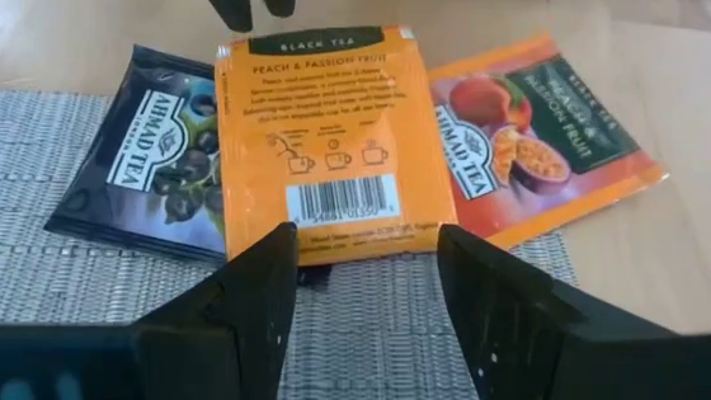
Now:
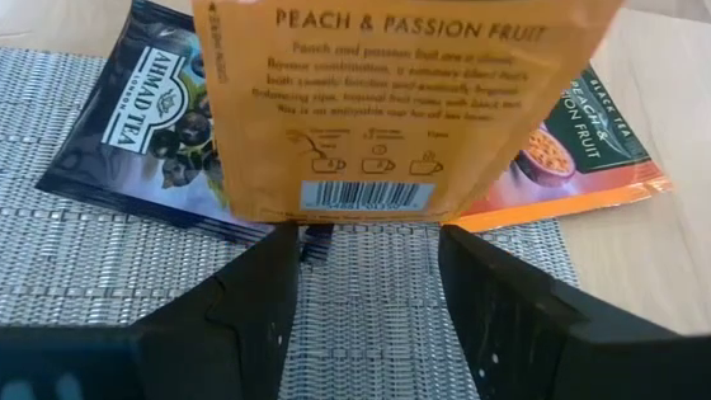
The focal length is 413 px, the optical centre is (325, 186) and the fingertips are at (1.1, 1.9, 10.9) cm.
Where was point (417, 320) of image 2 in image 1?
[421, 348]
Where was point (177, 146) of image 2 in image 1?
[178, 183]
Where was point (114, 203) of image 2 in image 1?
[121, 239]
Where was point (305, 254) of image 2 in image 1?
[306, 282]
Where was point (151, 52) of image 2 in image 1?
[152, 95]
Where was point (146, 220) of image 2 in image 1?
[152, 254]
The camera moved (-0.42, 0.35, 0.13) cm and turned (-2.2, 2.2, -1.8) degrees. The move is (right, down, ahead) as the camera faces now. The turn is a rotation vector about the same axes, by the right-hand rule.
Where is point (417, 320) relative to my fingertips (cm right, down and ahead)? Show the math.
In image 1: (421, 348)
Lens distortion: small
Without the rotation = (421, 348) rotated by (2.2, -2.2, 1.8) degrees = (398, 331)
Parallax in x = 398 - 417 = -19 px
Pixels from centre = 398 - 325 = 73 px
Depth = (focal length * move right - pixels from centre * move ahead) / parallax = (413 * (-0.42) - 73 * 0.13) / (-19) = (-173.46 - 9.49) / (-19) = -182.95 / (-19) = 9.6 cm
Right of the camera = (x - centre x) * depth / focal length = (417 - 325) * 9.6 / 413 = 2.1 cm
Down from the camera = (y - centre y) * depth / focal length = (320 - 186) * 9.6 / 413 = 3.1 cm
Offset = (right, down, depth) - fingertips = (2.1, 3.1, 9.6) - (1.1, 1.9, 10.9) = (1.0, 1.2, -1.3) cm
Between the fingers? yes
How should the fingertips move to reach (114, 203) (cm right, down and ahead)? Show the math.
In image 1: (121, 239)
Lens distortion: small
Without the rotation = (121, 239) rotated by (2.2, -2.2, 1.8) degrees = (100, 217)
Parallax in x = 100 - 114 = -14 px
Pixels from centre = 100 - 325 = -225 px
Depth = (focal length * move right - pixels from centre * move ahead) / parallax = (413 * (-0.42) - (-225) * 0.13) / (-14) = (-173.46 - (-29.25)) / (-14) = -144.21 / (-14) = 10.3 cm
Right of the camera = (x - centre x) * depth / focal length = (114 - 325) * 10.3 / 413 = -5.3 cm
Down from the camera = (y - centre y) * depth / focal length = (203 - 186) * 10.3 / 413 = 0.4 cm
Offset = (right, down, depth) - fingertips = (-5.3, 0.4, 10.3) - (1.1, 1.9, 10.9) = (-6.4, -1.5, -0.6) cm
Between the fingers? no
